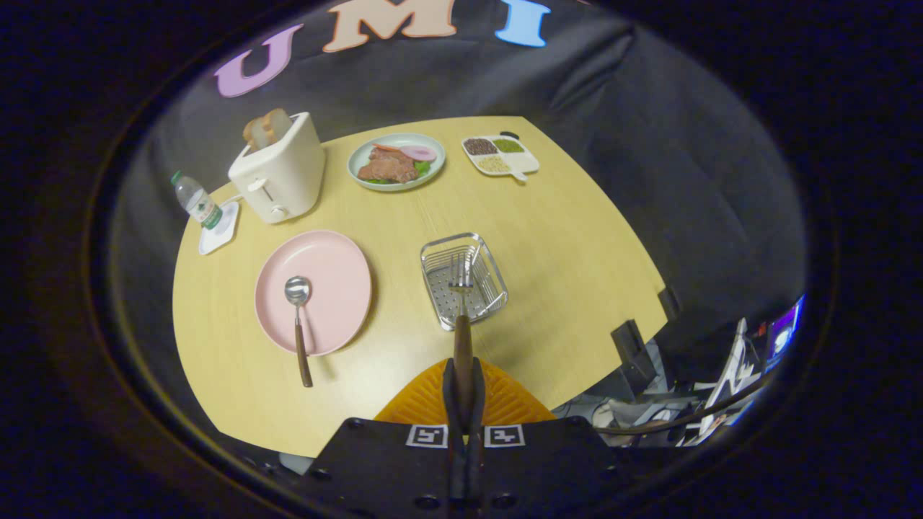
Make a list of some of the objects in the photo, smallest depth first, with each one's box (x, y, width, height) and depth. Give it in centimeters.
spoon with wooden handle: [285, 276, 28, 112], 28.6 cm
pink plate: [255, 230, 116, 126], 31.3 cm
metal wire basket: [420, 233, 88, 98], 33.3 cm
cooked meat: [358, 148, 61, 35], 37.6 cm
white divided dish: [462, 136, 78, 46], 46.6 cm

